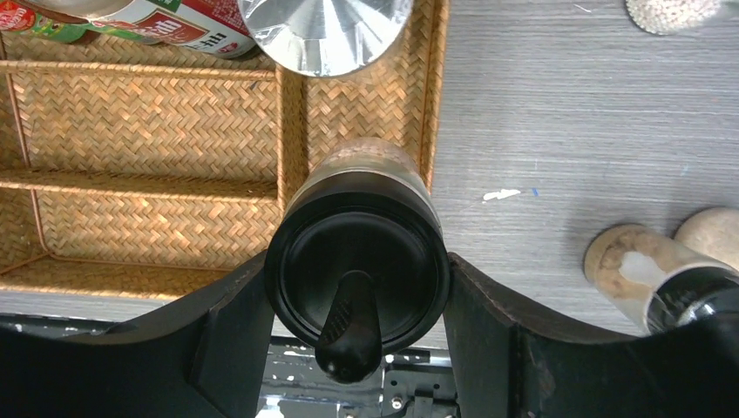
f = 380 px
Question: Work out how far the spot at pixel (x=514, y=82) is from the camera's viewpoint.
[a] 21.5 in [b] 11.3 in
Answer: [b] 11.3 in

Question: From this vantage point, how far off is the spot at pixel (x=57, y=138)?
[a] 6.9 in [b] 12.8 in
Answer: [b] 12.8 in

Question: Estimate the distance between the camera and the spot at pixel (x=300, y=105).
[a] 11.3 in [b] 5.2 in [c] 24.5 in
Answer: [a] 11.3 in

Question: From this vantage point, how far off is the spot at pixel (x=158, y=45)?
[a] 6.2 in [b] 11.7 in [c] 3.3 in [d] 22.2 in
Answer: [b] 11.7 in

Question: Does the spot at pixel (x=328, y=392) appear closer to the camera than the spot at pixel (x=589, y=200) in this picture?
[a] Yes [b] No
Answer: [b] No

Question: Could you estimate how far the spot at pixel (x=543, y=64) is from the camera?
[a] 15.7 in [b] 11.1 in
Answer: [b] 11.1 in

